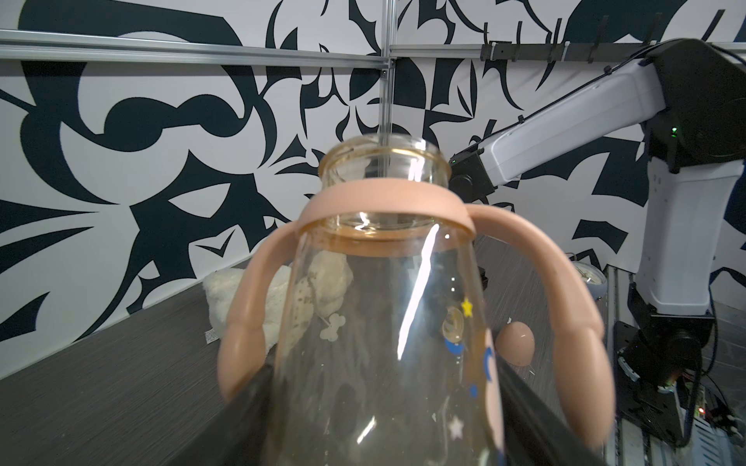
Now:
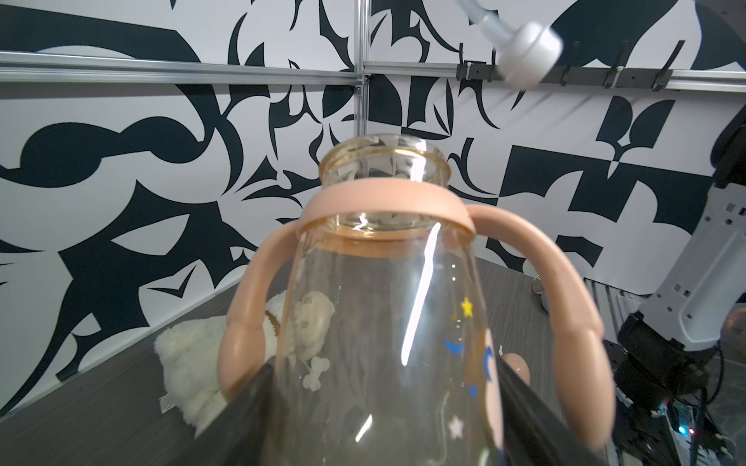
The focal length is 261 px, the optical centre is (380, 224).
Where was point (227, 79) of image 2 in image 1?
[264, 61]
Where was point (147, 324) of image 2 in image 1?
[195, 276]
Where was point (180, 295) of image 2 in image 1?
[221, 254]
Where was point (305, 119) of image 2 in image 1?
[333, 101]
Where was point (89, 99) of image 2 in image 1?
[154, 77]
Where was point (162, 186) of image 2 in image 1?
[209, 157]
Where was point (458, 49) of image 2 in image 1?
[483, 29]
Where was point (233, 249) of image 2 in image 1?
[266, 219]
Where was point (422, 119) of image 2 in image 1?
[445, 101]
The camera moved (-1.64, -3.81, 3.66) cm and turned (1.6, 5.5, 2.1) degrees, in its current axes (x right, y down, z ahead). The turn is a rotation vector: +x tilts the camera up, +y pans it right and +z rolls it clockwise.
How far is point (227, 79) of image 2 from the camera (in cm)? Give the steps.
Match in image 1: (264, 61)
Lens distortion: small, but non-square pixels can throw off triangulation
Depth by eye: about 48.9 cm
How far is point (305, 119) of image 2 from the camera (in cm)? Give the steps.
Match in image 1: (333, 101)
Lens distortion: small, but non-square pixels can throw off triangulation
Depth by eye: about 69.3 cm
